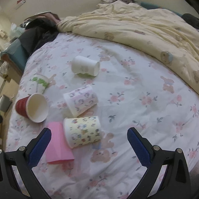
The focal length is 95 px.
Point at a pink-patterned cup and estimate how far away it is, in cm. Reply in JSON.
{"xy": [79, 101], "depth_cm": 21.3}
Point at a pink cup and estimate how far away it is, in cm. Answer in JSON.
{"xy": [57, 146], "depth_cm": 16.9}
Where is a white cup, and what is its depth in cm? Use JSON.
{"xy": [85, 66], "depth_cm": 28.6}
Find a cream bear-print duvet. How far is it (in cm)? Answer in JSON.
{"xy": [154, 35], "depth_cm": 27.5}
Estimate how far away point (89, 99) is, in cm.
21.8
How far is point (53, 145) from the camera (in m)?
0.172
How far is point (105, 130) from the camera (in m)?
0.219
